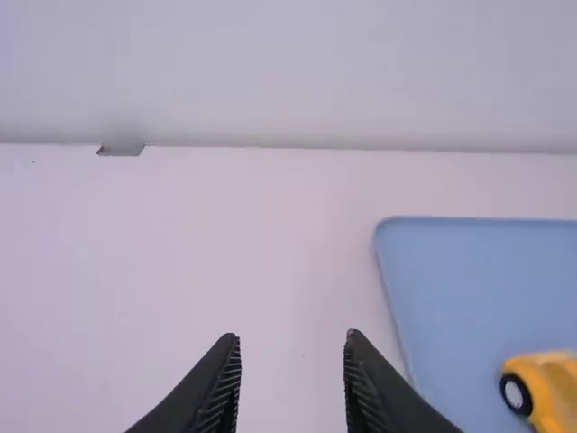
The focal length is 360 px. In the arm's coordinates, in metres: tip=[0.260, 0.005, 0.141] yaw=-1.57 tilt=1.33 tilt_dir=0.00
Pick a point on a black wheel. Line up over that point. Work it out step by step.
Black wheel: pixel (516, 394)
Going straight down, the gripper lands: below the image
Offset right in the image ≈ 0.169 m
Offset up in the image ≈ 0.067 m
Image right, in the arm's axes = (cos(yaw), sin(yaw)) = (cos(-1.57), sin(-1.57)) = (0.001, -1.000)
Image up, in the arm's axes = (-sin(yaw), cos(yaw)) = (1.000, 0.001)
Move = offset right × image right + offset up × image up = 0.169 × (0.001, -1.000) + 0.067 × (1.000, 0.001) = (0.067, -0.169) m
Target = tip + move = (0.260, 0.005) + (0.067, -0.169) = (0.327, -0.164) m
Length of the move = √(0.067² + (-0.169)²) = 0.182 m
Lined up before moving (within 0.02 m)? 0.182 ≥ 0.02, so no
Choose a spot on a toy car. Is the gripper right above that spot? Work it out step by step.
Toy car: pixel (539, 381)
Going straight down, the gripper lands: below the image
Offset right in the image ≈ 0.172 m
Offset up in the image ≈ 0.065 m
Image right, in the arm's axes = (cos(yaw), sin(yaw)) = (cos(-1.57), sin(-1.57)) = (0.001, -1.000)
Image up, in the arm's axes = (-sin(yaw), cos(yaw)) = (1.000, 0.001)
Move = offset right × image right + offset up × image up = 0.172 × (0.001, -1.000) + 0.065 × (1.000, 0.001) = (0.065, -0.172) m
Target = tip + move = (0.260, 0.005) + (0.065, -0.172) = (0.325, -0.167) m
Length of the move = √(0.065² + (-0.172)²) = 0.184 m
Lined up (within 0.02 m)? 0.184 ≥ 0.02, so no
